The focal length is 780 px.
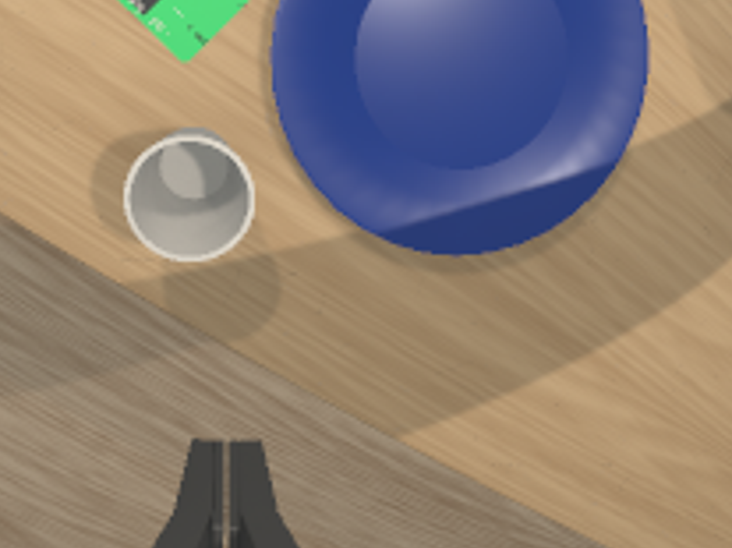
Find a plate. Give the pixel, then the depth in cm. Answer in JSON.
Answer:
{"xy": [457, 58], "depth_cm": 45.1}

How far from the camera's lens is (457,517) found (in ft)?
4.53

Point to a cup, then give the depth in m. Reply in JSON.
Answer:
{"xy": [189, 196], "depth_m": 0.451}

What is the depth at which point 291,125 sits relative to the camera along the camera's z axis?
43.3 centimetres

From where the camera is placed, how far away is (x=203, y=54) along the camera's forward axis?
16.81 inches

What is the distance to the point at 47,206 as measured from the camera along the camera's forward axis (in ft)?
1.45
